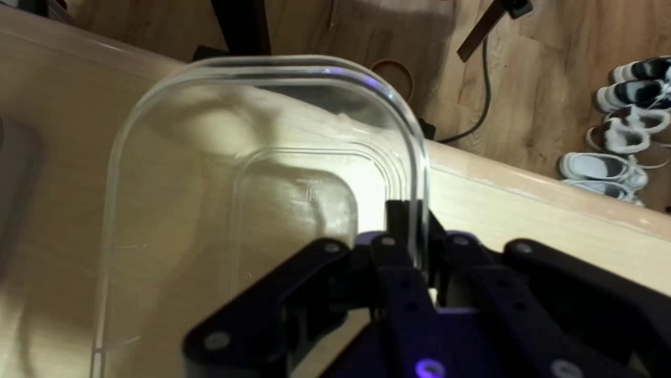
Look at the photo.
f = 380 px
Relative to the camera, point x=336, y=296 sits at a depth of 12.0 cm.
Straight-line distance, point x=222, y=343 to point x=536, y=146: 122.4 cm.
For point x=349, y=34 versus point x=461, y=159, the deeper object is point x=349, y=34.
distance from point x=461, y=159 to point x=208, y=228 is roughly 19.2 cm
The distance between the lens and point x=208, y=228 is 26.7 cm.
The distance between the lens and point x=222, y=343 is 8.2 cm.
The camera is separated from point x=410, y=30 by 116.5 cm.
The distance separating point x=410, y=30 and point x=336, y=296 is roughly 118.6 cm.
